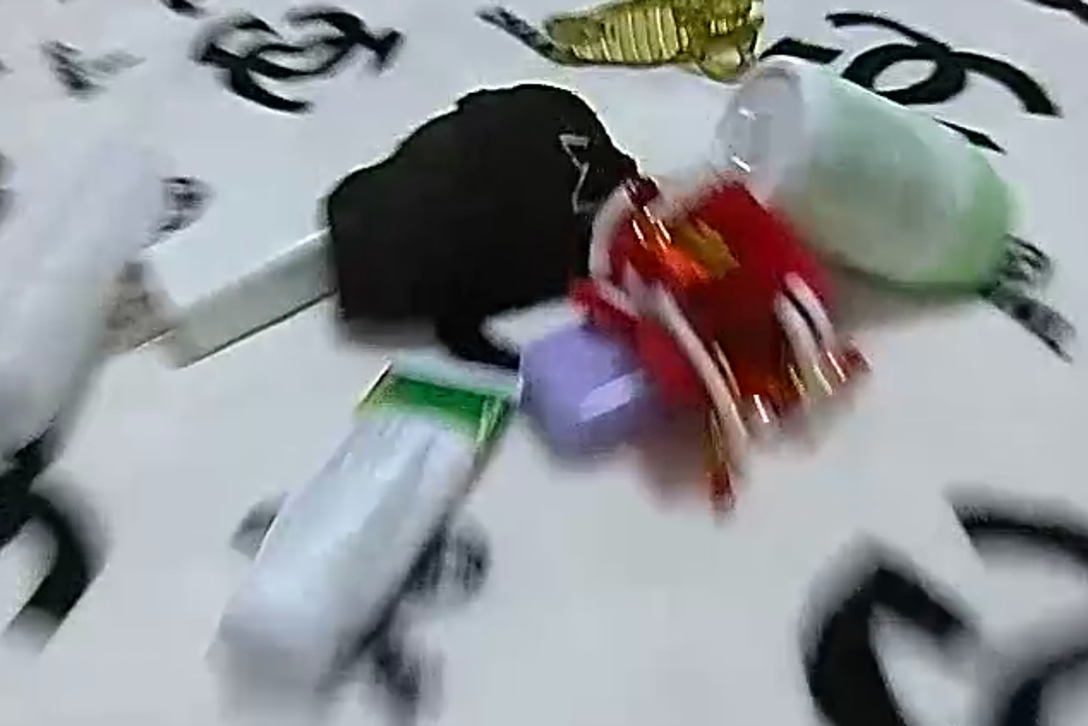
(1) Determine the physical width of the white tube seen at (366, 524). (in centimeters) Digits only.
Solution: 3.1
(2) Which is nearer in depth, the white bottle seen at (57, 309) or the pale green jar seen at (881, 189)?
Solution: pale green jar
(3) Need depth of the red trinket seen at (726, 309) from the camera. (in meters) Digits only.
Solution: 0.226
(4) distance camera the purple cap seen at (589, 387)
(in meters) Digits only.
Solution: 0.244
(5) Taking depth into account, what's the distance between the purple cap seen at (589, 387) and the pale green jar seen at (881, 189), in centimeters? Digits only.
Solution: 8.8
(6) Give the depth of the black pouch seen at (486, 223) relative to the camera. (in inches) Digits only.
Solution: 10.6
